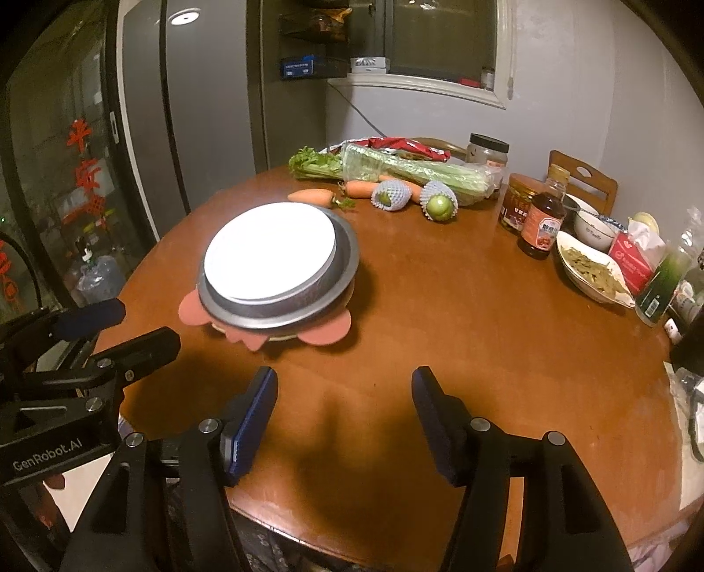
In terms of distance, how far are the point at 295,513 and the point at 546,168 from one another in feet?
5.340

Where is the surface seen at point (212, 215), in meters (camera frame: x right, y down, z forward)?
(-0.242, -0.153, 0.428)

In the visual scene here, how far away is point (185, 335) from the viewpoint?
9.40 inches

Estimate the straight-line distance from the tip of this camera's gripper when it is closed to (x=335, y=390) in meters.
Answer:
0.086

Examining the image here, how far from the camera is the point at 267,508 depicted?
0.451 feet

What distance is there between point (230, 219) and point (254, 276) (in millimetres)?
286

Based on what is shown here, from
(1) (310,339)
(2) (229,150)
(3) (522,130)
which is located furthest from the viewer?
(3) (522,130)

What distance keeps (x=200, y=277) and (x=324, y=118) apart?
54.92 inches

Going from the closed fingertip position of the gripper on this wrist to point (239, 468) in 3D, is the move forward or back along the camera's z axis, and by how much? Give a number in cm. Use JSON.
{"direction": "back", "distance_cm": 6.5}

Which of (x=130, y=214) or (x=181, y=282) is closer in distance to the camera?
(x=181, y=282)

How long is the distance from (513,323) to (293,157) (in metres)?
0.494

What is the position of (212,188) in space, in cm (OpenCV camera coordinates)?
(-58.6, -48.5, 99.9)

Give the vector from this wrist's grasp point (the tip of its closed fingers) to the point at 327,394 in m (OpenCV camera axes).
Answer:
(-0.017, 0.037, 0.076)

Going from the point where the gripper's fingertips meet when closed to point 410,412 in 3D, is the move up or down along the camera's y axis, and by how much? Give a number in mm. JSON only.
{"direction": "down", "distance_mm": 49}

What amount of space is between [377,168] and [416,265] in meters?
0.237

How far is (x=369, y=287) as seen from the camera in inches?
11.65

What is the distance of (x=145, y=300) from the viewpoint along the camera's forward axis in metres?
0.272

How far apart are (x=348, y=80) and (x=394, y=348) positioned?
57.07 inches

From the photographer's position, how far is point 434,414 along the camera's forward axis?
8.5 cm

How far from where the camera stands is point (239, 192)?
19.87 inches

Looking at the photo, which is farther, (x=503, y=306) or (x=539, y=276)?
(x=539, y=276)

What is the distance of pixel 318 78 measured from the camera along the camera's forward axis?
838mm

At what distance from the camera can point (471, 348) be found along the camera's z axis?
0.781 ft

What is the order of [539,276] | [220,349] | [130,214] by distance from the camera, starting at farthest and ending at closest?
[130,214] > [539,276] > [220,349]

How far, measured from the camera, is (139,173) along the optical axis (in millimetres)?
1084

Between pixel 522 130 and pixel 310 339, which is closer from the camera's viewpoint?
pixel 310 339

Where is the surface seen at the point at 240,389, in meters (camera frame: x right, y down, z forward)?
(-0.088, 0.073, 0.203)
